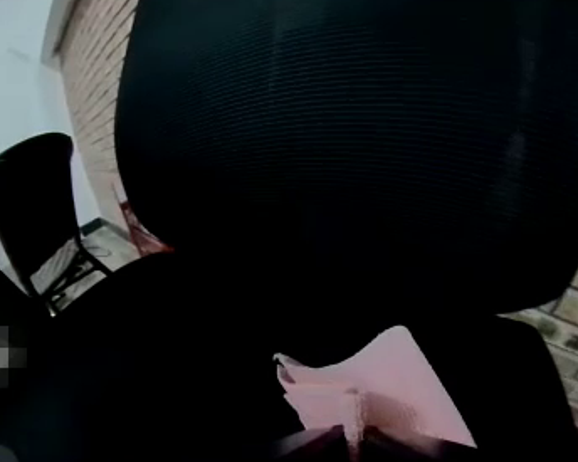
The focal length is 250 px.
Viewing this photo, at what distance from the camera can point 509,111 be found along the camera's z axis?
4.97 inches

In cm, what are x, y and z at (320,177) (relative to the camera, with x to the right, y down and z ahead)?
(2.5, -4.6, 21.9)

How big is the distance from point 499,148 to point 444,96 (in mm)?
51

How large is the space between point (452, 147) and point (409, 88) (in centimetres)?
5.2

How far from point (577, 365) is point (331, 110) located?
54.9cm

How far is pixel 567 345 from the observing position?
233 millimetres

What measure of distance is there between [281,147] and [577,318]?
1.558 feet

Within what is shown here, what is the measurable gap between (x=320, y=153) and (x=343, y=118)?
33 mm

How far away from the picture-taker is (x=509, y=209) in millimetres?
140

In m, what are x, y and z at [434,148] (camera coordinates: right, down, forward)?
(0.097, -0.063, 0.162)

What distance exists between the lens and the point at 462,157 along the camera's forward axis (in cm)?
15.2

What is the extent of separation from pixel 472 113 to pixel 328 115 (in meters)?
0.105

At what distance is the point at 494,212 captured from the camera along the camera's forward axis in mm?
148

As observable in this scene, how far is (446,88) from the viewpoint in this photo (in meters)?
0.149

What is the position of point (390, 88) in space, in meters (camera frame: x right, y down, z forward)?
(0.066, -0.106, 0.170)

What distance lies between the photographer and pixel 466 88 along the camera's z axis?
14.1cm

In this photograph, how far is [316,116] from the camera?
0.206 meters

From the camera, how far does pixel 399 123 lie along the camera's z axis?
17.3cm
